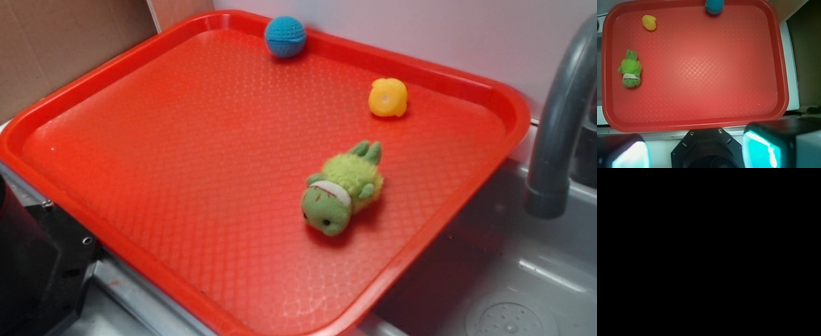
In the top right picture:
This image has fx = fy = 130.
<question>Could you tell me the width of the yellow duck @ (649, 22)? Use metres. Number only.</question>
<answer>0.030</answer>
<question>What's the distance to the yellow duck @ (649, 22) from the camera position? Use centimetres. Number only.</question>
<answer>27.3</answer>
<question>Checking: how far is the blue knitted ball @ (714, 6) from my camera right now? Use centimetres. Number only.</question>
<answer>26.7</answer>
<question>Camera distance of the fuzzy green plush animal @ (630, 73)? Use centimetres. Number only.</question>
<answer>25.5</answer>
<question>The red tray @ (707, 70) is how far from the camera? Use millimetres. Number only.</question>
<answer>288</answer>
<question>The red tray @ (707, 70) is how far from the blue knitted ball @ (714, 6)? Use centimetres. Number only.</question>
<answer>13.9</answer>
